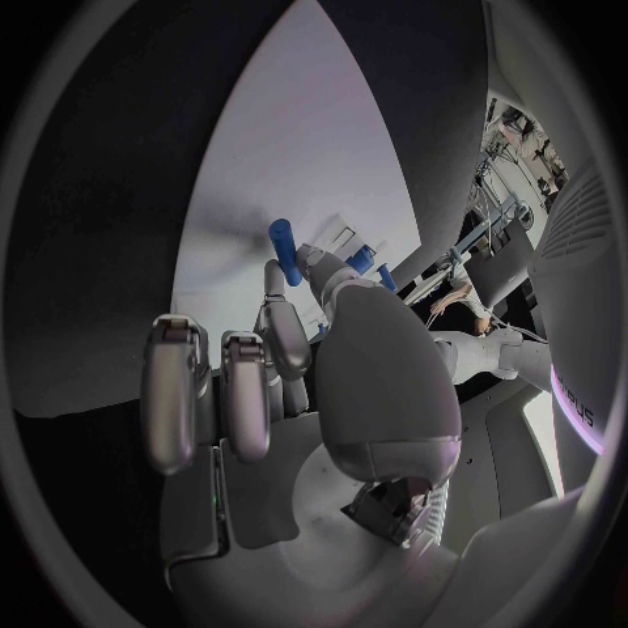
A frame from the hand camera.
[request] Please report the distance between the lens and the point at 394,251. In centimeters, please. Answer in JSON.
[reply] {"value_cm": 28.5}
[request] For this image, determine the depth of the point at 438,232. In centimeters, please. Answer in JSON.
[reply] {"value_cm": 33.3}
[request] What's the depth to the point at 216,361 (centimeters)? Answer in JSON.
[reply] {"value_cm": 27.9}
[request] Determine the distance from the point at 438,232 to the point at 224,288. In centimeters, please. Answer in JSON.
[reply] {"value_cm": 44.6}
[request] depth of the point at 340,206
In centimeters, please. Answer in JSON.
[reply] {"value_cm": 13.9}
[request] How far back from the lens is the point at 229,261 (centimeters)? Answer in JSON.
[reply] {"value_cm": 12.6}
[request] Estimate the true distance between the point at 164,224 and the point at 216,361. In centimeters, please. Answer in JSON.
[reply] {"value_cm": 24.2}
